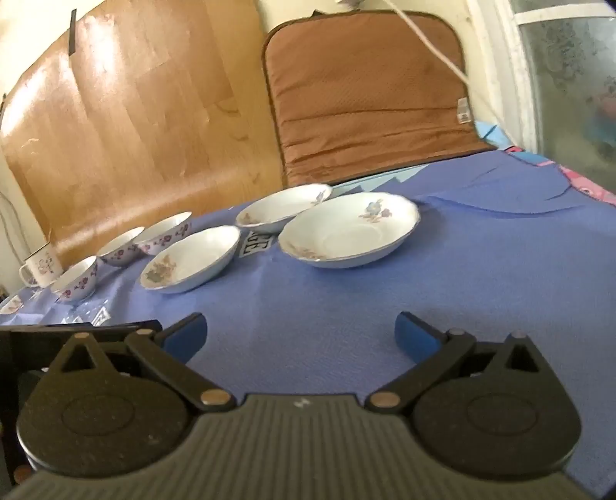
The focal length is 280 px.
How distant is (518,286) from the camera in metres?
0.138

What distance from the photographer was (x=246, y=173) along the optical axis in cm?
53.2

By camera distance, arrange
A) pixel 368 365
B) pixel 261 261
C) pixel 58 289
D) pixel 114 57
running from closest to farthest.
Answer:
pixel 368 365 → pixel 261 261 → pixel 58 289 → pixel 114 57

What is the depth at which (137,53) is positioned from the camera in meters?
0.402

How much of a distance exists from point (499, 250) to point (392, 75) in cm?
39.7

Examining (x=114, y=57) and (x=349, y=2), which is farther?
(x=114, y=57)

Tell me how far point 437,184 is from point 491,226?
4.80 inches

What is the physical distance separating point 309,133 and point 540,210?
39.3 cm

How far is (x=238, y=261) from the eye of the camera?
0.277m

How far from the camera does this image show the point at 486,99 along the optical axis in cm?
44.7

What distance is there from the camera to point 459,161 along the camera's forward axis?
355mm

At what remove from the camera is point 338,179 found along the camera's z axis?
418 mm

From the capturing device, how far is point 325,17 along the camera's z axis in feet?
1.249

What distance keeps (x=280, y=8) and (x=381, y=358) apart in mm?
553

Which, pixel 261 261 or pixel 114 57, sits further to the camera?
pixel 114 57

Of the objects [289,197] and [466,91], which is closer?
[289,197]

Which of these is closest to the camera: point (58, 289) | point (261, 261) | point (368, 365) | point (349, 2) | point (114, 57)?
point (368, 365)

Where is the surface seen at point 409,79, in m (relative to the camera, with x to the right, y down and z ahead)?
(0.199, -0.300, 0.425)

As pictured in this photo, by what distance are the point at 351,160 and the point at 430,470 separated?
0.488 m

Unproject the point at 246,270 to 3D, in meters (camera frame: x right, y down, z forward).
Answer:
(-0.048, 0.023, 0.254)

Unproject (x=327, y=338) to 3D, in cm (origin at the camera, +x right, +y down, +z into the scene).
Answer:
(1.6, 5.4, 15.9)

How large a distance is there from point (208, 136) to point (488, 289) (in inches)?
20.24

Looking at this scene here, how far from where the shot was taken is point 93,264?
0.328 m
